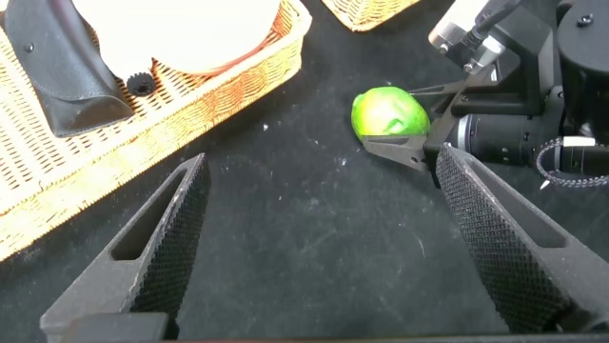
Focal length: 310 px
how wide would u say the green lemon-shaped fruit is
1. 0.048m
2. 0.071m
1.
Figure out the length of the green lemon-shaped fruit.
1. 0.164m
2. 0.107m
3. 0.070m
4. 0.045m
3.
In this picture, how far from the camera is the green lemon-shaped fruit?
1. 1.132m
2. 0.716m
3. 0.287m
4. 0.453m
3.
